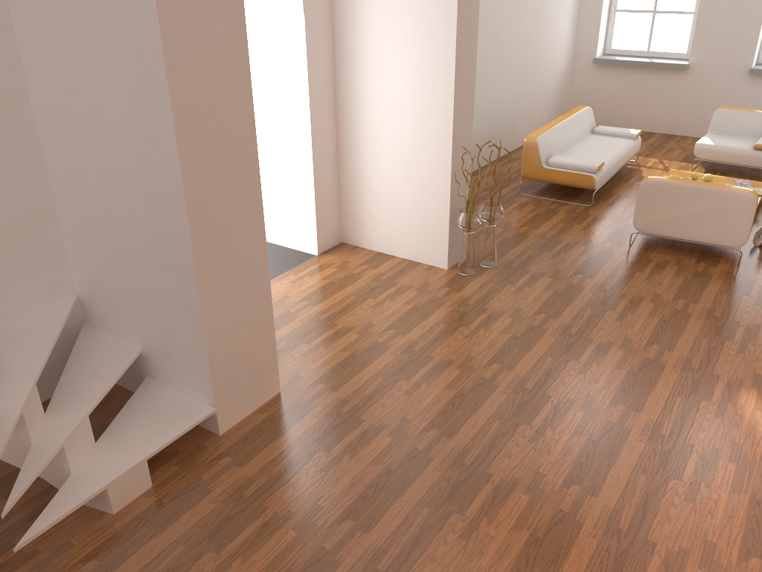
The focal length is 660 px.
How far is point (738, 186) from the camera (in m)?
7.013
